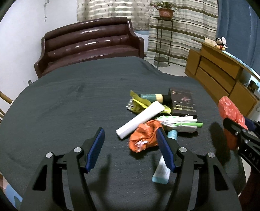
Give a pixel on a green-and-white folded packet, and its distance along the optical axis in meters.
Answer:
[179, 123], 0.154 meters

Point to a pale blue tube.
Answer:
(164,166)

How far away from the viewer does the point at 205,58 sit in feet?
3.281

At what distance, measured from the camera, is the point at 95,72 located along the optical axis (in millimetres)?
369

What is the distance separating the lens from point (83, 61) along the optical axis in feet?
4.285

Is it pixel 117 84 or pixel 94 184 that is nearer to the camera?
pixel 94 184

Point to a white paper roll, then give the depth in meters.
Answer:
(140, 119), 0.172 meters

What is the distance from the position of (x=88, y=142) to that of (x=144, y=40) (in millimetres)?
2368

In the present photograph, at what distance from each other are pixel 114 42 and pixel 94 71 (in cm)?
168.2

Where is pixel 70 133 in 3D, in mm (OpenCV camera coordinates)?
(-113, 54, 169)

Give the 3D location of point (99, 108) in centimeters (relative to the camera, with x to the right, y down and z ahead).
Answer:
(-6.6, 0.7, 21.6)

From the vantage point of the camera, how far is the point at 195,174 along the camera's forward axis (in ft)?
0.359

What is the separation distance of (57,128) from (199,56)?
1655mm

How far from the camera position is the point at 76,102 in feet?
0.754

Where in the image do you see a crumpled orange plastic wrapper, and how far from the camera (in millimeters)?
(144, 136), 142 millimeters

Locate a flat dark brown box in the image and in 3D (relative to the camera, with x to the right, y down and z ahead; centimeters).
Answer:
[182, 102], at (11.0, -0.5, 19.6)

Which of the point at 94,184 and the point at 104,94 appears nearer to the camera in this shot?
the point at 94,184

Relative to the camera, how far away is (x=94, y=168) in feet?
0.419

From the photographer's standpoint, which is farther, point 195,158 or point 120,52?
point 120,52

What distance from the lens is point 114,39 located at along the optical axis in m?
1.656

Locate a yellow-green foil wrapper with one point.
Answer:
(140, 104)

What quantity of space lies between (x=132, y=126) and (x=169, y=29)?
2039mm

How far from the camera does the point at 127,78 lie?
0.987 ft
